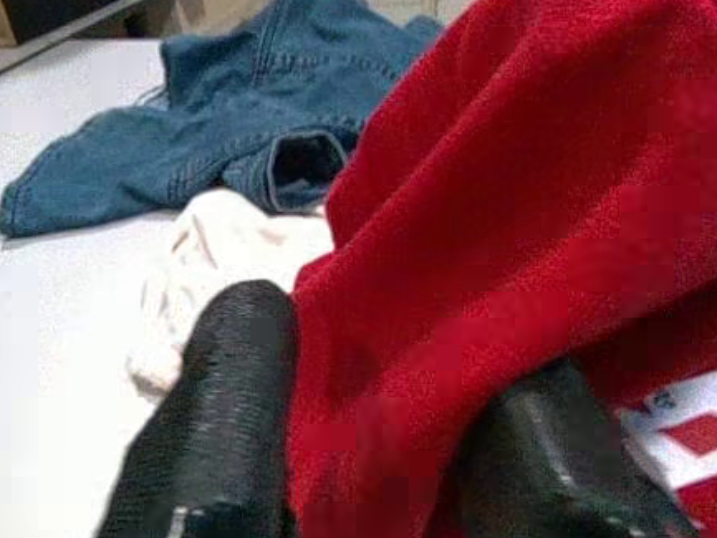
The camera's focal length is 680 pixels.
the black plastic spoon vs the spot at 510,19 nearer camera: no black plastic spoon in view
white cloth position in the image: 212,255
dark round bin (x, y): not in view
